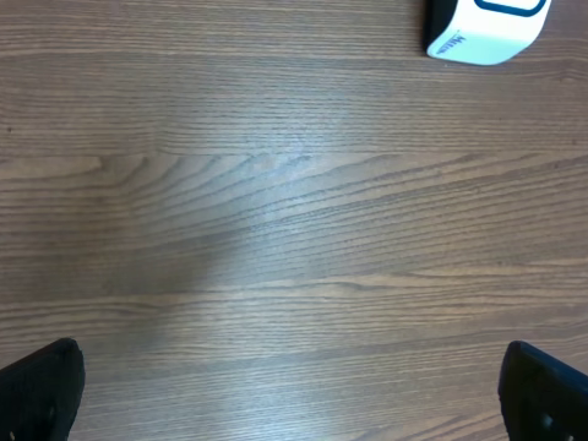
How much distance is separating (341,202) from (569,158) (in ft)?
0.906

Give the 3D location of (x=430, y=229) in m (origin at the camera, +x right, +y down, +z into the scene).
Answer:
(0.141, 0.010, 0.414)

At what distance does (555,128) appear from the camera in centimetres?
44.3

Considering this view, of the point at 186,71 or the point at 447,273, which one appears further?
the point at 447,273

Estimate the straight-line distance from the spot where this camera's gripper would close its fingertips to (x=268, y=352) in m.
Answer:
0.301

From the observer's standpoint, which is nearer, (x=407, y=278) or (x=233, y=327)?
(x=233, y=327)

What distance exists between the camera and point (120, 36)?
1.099 ft

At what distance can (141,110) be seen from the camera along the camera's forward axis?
1.123 ft

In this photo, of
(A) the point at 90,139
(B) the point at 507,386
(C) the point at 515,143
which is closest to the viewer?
(B) the point at 507,386

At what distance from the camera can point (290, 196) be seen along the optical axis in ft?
1.238

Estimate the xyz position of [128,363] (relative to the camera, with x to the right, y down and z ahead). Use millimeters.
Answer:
(-148, 128, 351)

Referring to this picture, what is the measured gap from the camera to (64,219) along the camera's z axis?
332 mm

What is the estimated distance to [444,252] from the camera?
41.9 centimetres

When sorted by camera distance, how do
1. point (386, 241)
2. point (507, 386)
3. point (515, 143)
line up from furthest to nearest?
point (515, 143), point (386, 241), point (507, 386)

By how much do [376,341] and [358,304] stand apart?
0.146 feet

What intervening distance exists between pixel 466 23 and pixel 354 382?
1.153ft

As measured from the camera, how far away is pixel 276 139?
37.1 centimetres

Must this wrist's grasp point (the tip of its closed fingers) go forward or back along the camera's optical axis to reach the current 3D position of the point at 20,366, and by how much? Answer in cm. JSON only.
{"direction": "back", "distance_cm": 1.7}

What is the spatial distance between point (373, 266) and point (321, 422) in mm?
165

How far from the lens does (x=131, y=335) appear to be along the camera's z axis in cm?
35.0

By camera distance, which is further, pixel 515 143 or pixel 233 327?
pixel 515 143

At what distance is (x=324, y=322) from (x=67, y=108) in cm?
30.0

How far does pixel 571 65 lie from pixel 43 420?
556 millimetres

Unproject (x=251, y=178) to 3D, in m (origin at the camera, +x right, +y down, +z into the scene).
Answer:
(-0.039, -0.039, 0.368)

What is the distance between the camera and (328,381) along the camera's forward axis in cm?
39.8

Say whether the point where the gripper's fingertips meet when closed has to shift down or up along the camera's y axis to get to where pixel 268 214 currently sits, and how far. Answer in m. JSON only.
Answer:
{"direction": "up", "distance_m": 0.039}

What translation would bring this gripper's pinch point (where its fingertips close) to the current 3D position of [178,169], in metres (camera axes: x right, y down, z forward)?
(-0.100, -0.079, 0.257)
